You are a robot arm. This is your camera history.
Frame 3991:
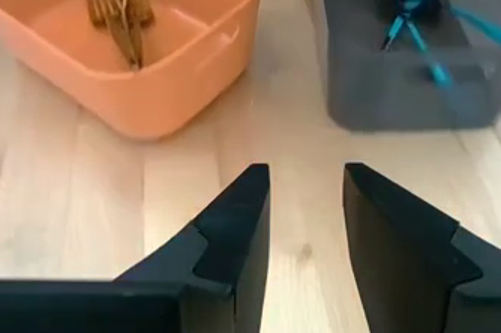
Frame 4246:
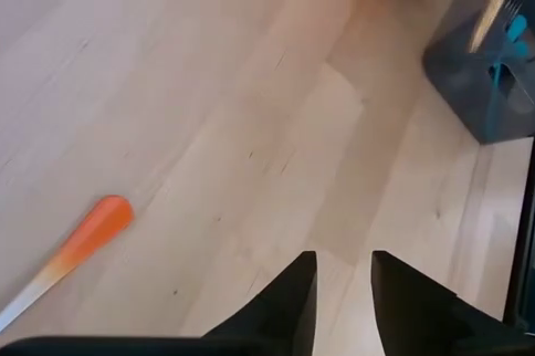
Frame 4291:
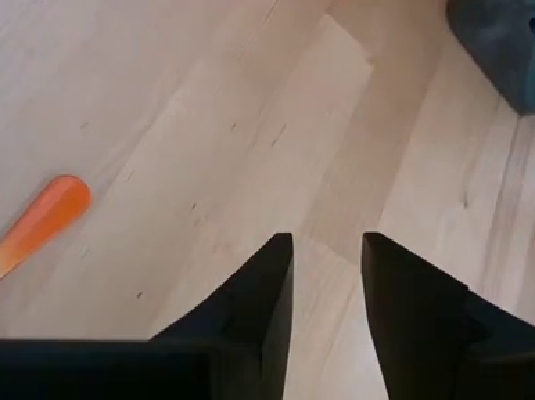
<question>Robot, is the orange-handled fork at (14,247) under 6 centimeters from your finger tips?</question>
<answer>No.</answer>
